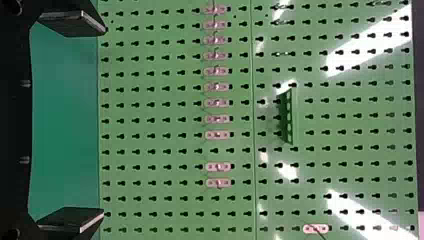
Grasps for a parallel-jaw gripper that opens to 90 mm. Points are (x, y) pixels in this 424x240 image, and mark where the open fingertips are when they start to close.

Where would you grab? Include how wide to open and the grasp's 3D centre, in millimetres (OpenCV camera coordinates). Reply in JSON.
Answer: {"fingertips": [[281, 121], [301, 117]], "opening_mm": 59, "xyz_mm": [227, -6, 622]}

